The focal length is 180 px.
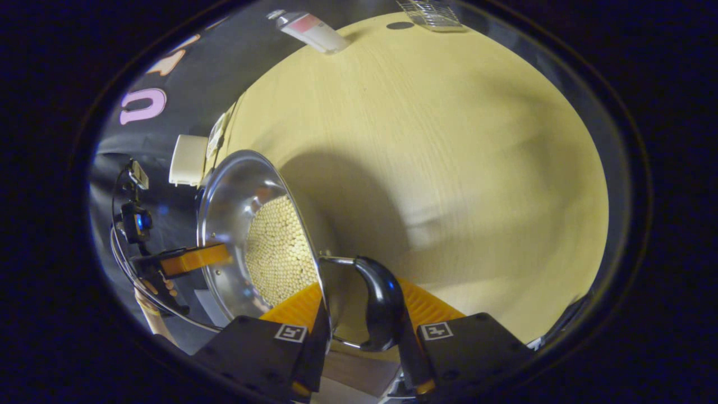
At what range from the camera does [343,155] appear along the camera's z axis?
206 millimetres

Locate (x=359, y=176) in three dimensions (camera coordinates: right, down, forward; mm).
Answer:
(0, -38, 196)

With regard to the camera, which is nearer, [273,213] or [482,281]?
[482,281]

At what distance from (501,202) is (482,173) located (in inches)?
1.40

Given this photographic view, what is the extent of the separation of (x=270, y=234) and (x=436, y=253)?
0.222 metres

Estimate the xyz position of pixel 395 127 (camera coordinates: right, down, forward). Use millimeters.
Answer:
(39, -98, 175)

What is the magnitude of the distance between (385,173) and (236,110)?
564mm

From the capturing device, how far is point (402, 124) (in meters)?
0.171

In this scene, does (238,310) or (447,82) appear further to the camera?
(238,310)

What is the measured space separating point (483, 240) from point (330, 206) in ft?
0.573

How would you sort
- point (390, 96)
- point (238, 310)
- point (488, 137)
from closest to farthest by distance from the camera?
point (488, 137), point (390, 96), point (238, 310)

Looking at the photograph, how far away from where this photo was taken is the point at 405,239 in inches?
6.85

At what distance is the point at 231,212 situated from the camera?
9.94 inches

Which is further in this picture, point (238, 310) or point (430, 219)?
point (238, 310)

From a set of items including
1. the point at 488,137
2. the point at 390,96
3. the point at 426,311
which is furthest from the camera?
the point at 390,96

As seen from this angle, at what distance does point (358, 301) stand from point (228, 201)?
26.4 centimetres

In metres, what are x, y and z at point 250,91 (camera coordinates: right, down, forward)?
(-0.336, -0.401, 0.363)

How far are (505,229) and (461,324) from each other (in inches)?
4.72

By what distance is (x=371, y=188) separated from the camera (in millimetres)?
190

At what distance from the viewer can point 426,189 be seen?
6.42 inches

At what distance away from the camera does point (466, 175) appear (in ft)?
0.472

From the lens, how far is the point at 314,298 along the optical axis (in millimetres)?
105

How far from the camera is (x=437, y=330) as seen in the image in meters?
0.056
